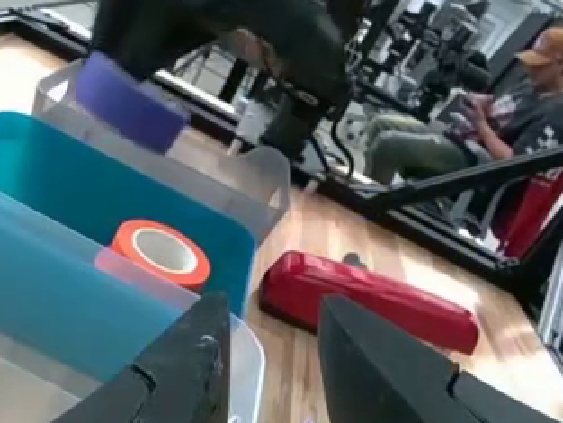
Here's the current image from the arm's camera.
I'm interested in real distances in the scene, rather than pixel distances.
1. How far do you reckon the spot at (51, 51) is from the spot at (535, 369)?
66.5 centimetres
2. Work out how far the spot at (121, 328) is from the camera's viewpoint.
28.3 centimetres
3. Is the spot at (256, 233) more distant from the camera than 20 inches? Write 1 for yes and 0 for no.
0
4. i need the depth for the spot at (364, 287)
45.5 centimetres
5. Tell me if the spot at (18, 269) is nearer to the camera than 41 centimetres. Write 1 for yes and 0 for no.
1
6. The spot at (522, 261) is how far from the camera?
79.3 centimetres
